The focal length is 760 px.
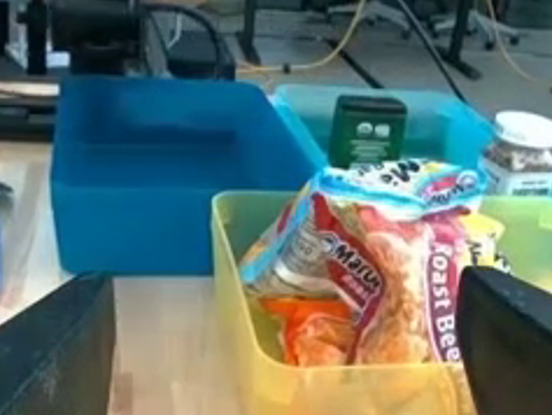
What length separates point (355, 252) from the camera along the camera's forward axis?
37.5 centimetres

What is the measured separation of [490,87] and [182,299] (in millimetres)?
4006

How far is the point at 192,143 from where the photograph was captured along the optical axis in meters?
0.733

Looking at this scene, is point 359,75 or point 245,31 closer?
point 359,75

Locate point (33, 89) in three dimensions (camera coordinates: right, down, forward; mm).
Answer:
(-261, -126, 796)

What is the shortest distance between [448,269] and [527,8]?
542.0 centimetres

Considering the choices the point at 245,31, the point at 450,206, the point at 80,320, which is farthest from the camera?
the point at 245,31

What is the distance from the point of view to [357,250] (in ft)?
1.224

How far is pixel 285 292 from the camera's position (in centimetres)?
43.0

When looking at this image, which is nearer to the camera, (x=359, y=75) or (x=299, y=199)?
(x=299, y=199)

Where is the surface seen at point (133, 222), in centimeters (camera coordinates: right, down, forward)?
(-9.3, 1.0, 49.0)

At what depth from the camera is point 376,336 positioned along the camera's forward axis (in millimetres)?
362

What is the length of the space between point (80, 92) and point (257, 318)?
35.1 cm

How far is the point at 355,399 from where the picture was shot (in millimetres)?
346

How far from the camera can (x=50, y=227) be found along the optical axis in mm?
558

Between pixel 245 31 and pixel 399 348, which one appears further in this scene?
pixel 245 31

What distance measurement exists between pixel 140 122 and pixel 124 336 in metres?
0.312

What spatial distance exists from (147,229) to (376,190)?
167 millimetres

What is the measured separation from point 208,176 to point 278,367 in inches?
14.39

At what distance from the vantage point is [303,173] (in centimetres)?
56.2

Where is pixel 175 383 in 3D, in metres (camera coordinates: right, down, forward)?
(-0.056, 0.097, 0.419)

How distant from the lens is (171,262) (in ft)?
1.678

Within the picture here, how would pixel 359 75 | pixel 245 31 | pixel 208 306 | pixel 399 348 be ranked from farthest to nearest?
1. pixel 245 31
2. pixel 359 75
3. pixel 208 306
4. pixel 399 348
